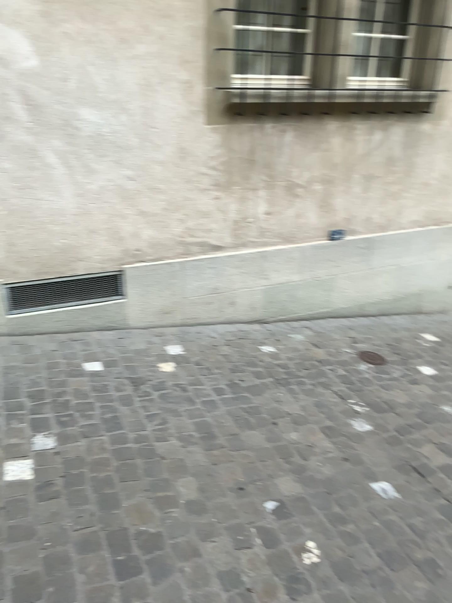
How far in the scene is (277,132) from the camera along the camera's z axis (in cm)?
315

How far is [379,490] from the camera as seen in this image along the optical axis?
220 centimetres

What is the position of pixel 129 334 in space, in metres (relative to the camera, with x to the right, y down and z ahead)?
(-0.60, 0.25, 3.13)

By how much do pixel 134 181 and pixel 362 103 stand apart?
1521 mm

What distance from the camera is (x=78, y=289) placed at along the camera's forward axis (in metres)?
2.97

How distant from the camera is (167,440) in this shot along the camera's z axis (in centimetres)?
228

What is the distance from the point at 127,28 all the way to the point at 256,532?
247 centimetres

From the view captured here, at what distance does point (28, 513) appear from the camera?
180 cm

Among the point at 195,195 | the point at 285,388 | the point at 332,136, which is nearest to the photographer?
the point at 285,388

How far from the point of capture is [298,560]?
5.87 feet

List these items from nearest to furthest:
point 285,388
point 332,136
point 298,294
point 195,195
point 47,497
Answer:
point 47,497
point 285,388
point 195,195
point 332,136
point 298,294

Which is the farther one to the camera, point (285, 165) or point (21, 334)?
point (285, 165)

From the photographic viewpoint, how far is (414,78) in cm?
354

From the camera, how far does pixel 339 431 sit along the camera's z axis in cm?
254

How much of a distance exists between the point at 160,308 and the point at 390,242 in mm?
1782

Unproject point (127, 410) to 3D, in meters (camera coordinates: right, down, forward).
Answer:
(-0.48, 0.56, 2.44)

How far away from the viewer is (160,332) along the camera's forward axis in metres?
3.24

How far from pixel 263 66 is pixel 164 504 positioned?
261 cm

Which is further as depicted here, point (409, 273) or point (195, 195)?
point (409, 273)

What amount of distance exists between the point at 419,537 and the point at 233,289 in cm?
189

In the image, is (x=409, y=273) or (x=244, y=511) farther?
(x=409, y=273)

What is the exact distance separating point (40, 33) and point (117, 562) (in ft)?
7.72

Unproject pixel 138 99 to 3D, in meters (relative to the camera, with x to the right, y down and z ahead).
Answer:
(-0.47, -1.06, 2.69)
